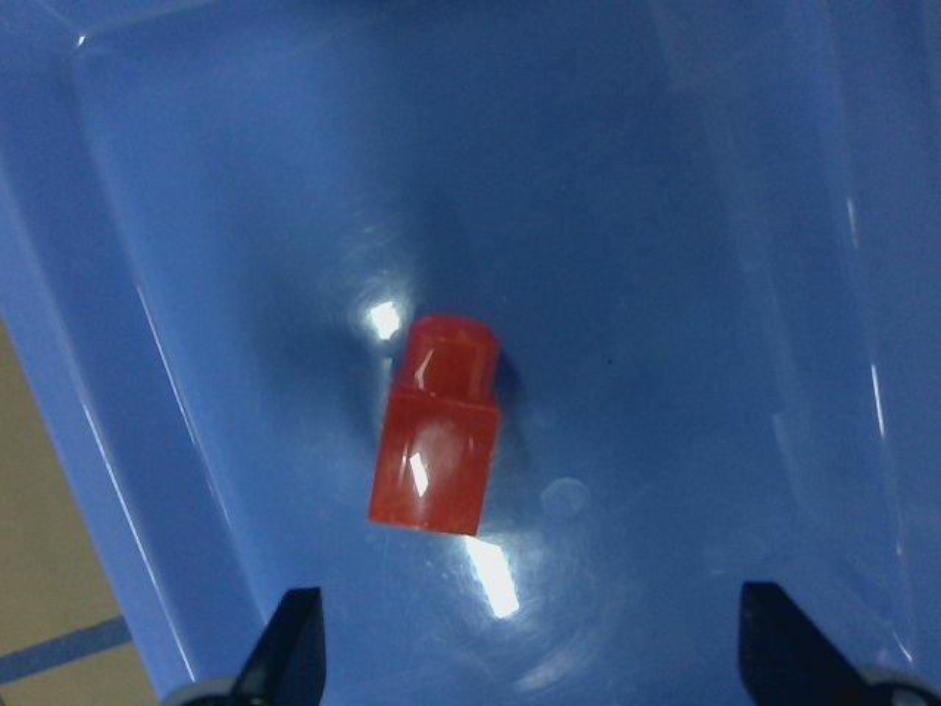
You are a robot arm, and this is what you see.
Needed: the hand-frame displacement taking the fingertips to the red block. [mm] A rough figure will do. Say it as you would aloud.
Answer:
left by twenty-one millimetres, then up by thirty-nine millimetres, then forward by thirty millimetres
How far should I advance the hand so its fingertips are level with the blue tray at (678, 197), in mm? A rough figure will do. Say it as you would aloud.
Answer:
fifty-nine millimetres
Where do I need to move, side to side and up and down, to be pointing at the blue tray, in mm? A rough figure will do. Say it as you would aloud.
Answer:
right by forty-nine millimetres, then up by ninety-nine millimetres
